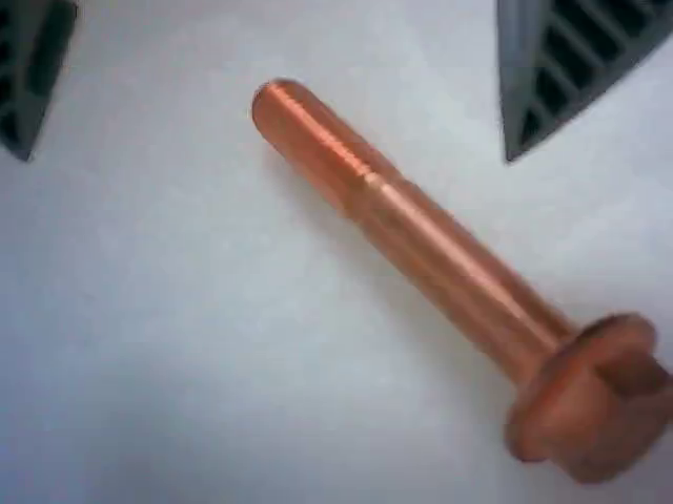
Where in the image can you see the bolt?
(421, 264)

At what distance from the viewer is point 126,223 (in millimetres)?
150
